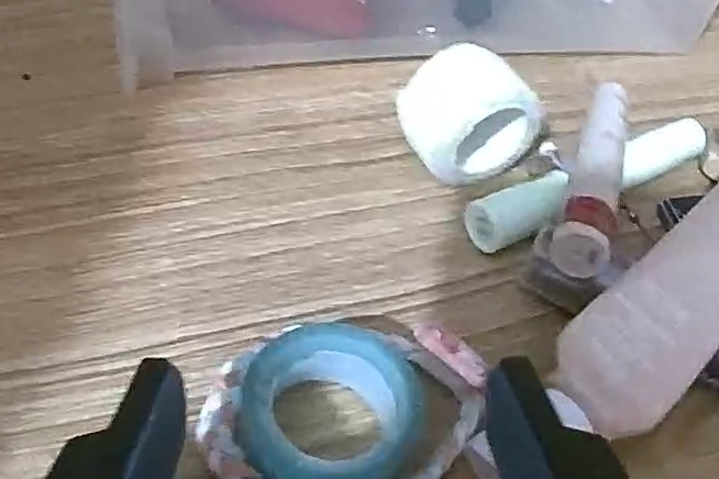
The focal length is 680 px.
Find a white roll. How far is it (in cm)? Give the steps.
Position in the image: (468, 114)
Edges: (419, 159), (514, 71)
Span in the image = sqrt((514 - 419)**2 + (159 - 71)**2) = 129 px
Physical span ~ 3.8 cm
Distance = focal length * physical span / span in the image = 680 * 3.8 / 129 = 20.0 cm
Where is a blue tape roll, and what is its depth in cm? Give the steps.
Position in the image: (352, 357)
Edges: (238, 415), (421, 415)
Span in the image = 421 - 238 = 183 px
Physical span ~ 4.1 cm
Distance = focal length * physical span / span in the image = 680 * 4.1 / 183 = 15.2 cm
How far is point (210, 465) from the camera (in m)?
0.140
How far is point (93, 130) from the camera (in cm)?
20.6
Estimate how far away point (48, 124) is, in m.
0.205
